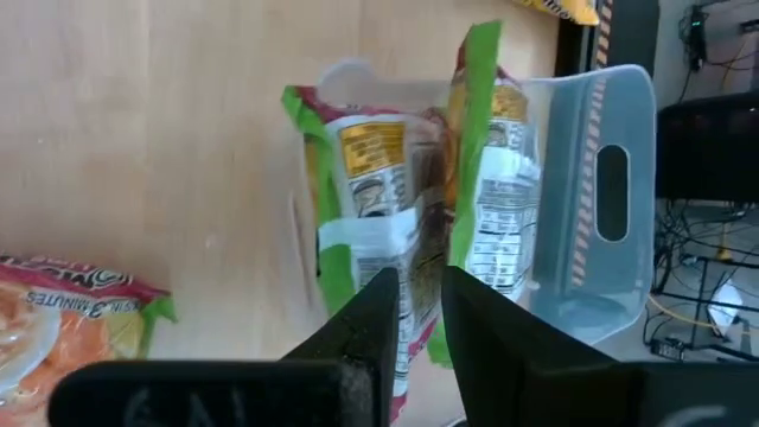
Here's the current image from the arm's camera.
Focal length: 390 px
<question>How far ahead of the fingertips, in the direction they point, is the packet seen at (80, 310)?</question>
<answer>1.1cm</answer>
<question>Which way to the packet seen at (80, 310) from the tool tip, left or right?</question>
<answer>Left</answer>
